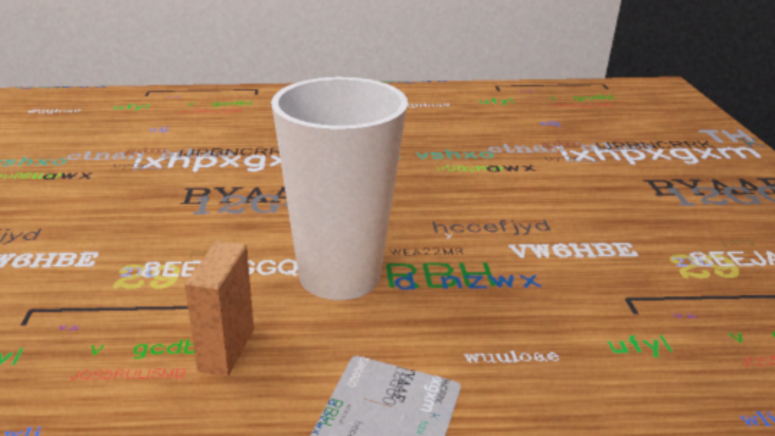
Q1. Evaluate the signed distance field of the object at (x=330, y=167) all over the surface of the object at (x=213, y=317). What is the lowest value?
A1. 3.7 centimeters

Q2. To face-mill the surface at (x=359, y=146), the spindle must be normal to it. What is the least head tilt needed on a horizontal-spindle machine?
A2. 5°

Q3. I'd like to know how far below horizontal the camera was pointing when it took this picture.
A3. 31°

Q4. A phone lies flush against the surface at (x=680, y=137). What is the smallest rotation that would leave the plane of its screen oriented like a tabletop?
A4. 0°

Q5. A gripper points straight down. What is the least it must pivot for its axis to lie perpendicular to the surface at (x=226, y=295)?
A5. 90°

